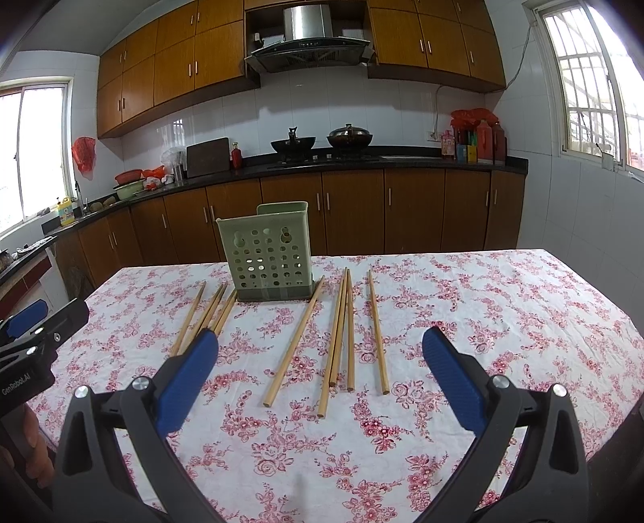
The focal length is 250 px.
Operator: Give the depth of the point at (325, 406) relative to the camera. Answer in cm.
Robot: 20.7 cm
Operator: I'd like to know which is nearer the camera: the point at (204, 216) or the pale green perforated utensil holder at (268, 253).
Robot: The pale green perforated utensil holder at (268, 253)
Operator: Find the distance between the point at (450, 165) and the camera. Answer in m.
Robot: 1.321 m
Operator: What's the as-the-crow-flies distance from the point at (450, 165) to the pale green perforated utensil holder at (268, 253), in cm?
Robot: 144.8 cm
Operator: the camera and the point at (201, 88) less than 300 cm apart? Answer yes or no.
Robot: Yes
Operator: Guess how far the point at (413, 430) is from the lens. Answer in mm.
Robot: 174 mm
